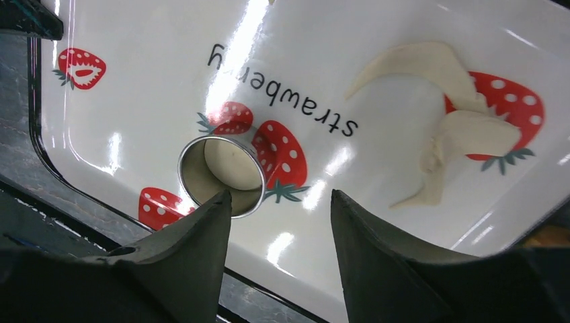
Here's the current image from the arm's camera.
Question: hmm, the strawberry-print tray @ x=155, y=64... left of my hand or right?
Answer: Left.

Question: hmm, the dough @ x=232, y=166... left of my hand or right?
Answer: Left.

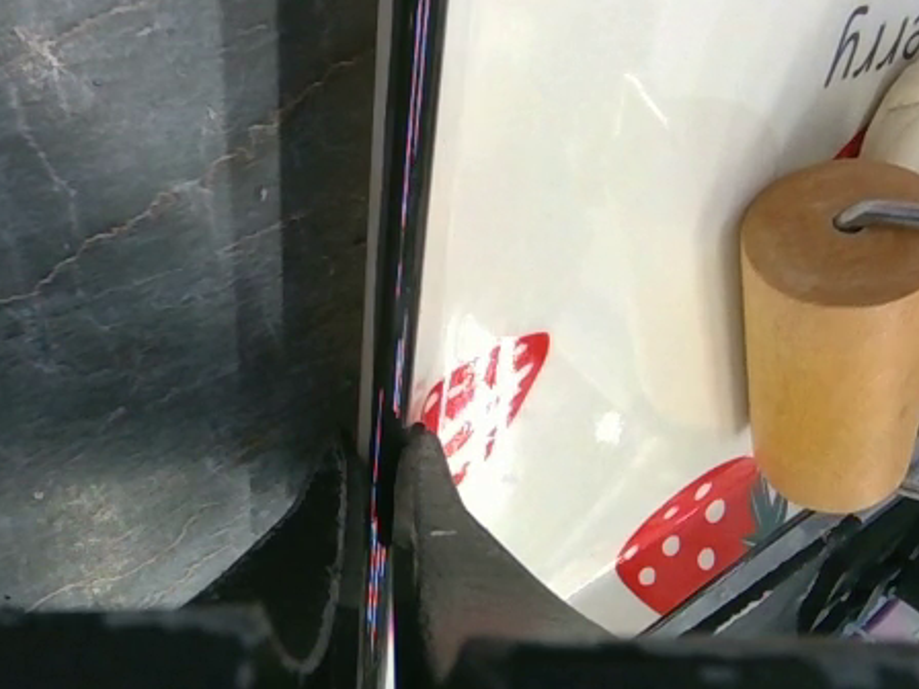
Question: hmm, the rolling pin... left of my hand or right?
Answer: Right.

